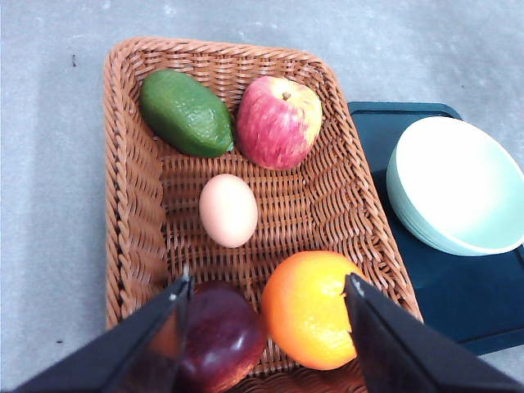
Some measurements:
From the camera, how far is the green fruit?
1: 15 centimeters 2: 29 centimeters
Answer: 2
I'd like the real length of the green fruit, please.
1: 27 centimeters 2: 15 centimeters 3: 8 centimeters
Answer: 3
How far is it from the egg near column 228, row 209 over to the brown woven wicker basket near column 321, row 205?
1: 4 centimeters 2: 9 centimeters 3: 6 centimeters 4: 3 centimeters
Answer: 2
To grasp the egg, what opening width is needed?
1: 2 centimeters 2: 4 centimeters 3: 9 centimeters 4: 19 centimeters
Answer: 2
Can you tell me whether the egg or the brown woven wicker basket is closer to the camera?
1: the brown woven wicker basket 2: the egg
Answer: 2
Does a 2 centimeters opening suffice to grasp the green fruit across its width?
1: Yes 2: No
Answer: 2
